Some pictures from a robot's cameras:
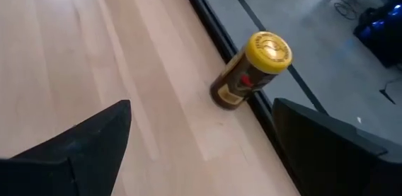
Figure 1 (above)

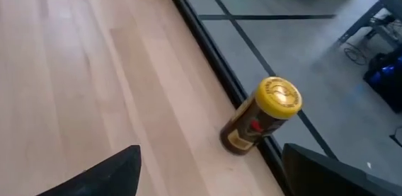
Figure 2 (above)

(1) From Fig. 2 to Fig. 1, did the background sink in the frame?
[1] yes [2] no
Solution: [2]
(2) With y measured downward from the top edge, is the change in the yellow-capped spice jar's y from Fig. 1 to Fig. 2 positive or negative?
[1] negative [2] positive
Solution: [2]
